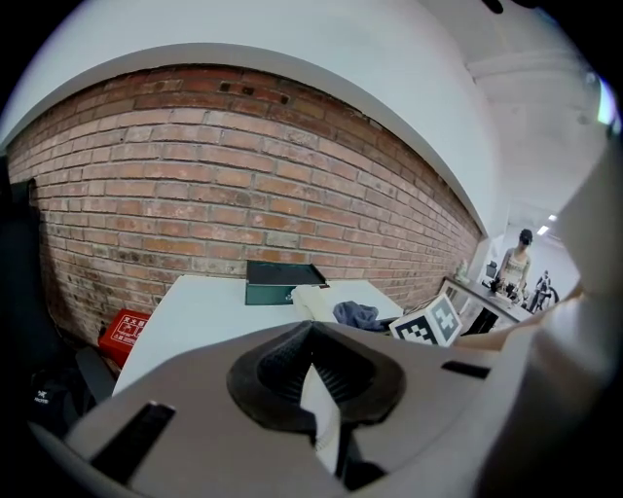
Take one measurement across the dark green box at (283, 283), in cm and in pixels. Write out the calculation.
Real span ≈ 23.9 cm
Edge pixels: (246, 283), (325, 283)
Span in the image = 325 − 246 = 79 px
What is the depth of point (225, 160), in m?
0.364
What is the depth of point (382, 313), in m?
0.483
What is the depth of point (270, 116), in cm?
35.8
